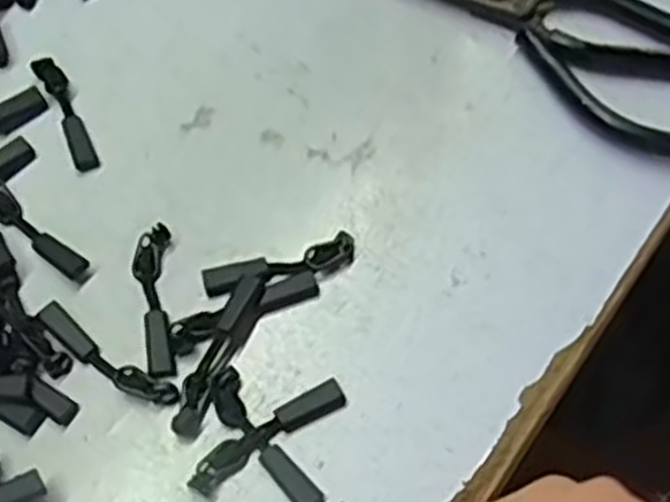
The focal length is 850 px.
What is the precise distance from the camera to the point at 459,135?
1.106ft

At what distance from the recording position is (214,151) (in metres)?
0.33

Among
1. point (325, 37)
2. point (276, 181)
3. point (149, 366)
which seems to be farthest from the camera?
point (325, 37)

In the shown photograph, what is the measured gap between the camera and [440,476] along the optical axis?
0.882 ft

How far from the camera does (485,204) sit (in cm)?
32.1

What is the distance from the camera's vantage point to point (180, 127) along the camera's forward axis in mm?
337

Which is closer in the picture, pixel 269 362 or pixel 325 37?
pixel 269 362

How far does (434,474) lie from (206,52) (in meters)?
0.20

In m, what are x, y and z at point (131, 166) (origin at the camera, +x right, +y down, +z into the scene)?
(-0.079, -0.032, 0.329)

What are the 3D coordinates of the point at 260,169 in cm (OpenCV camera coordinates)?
(-2.9, -3.0, 32.8)

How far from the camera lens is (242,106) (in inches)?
13.47

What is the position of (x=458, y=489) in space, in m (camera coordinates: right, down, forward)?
(0.040, 0.077, 0.267)

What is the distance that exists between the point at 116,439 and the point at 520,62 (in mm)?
212

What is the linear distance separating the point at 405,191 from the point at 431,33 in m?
0.07

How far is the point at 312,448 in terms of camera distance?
0.894ft

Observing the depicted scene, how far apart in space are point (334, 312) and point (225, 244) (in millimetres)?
48

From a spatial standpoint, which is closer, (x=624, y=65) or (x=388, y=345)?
(x=388, y=345)

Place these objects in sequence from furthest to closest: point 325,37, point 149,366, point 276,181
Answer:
point 325,37, point 276,181, point 149,366

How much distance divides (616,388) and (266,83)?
50.1 centimetres

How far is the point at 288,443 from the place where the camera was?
273mm

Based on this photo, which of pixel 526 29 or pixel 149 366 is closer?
pixel 149 366

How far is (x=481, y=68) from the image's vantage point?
1.150ft
